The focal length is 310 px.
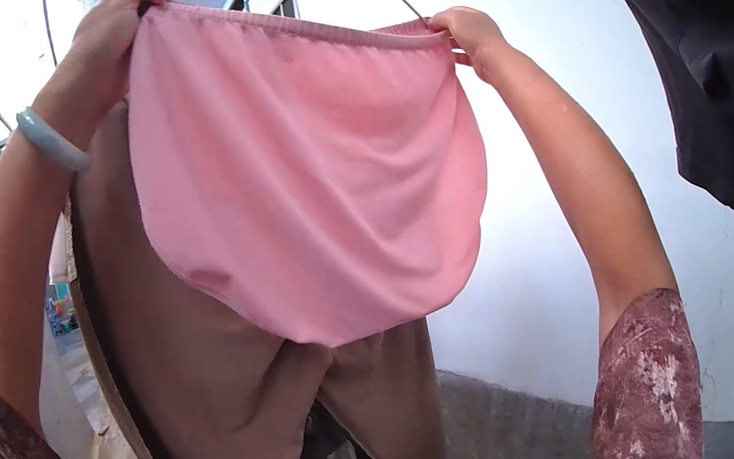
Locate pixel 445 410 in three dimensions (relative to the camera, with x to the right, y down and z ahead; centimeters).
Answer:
(25.8, 56.0, 81.8)

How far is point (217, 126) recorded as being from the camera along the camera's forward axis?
0.166m

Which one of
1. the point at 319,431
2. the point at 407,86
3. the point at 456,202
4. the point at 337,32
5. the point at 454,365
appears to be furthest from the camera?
the point at 319,431

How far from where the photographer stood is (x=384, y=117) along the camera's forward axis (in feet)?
0.821

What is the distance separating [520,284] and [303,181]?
60.7 cm

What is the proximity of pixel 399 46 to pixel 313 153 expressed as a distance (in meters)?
0.139

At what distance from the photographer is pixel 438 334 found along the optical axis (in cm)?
81.1

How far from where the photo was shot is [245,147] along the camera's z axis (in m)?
0.180

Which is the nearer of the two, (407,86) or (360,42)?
(360,42)

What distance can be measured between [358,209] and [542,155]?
166mm

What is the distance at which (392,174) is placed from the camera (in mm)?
263

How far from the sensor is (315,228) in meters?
0.212

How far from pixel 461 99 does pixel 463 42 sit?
0.075m

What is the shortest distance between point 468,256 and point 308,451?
0.946m

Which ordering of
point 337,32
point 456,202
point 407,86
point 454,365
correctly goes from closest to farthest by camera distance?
point 337,32, point 407,86, point 456,202, point 454,365

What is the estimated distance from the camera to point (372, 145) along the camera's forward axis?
0.248 metres

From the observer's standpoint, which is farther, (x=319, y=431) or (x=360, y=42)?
(x=319, y=431)

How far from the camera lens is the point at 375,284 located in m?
0.247

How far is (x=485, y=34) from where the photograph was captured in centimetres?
24.8

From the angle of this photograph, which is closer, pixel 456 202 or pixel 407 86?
pixel 407 86

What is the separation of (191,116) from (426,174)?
212mm

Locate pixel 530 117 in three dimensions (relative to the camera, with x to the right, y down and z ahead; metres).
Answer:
(0.140, -0.100, 0.223)

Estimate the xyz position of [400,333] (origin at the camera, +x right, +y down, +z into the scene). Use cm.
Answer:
(5.6, 16.8, 47.3)
